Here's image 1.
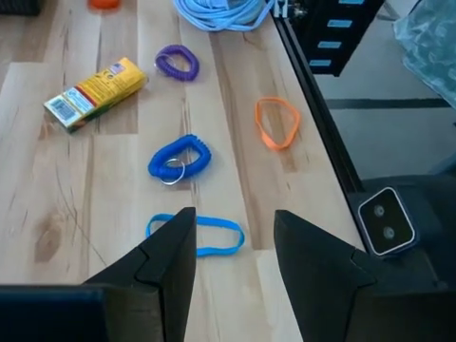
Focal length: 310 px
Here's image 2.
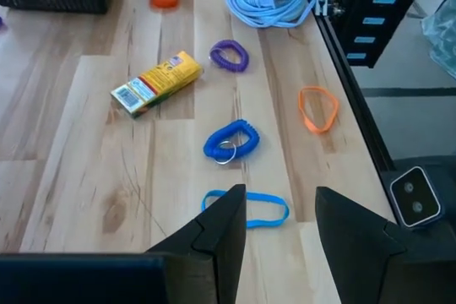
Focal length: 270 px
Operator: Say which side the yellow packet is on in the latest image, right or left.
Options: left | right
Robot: left
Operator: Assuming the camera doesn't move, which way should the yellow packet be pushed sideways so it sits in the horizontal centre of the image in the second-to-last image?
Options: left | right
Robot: right
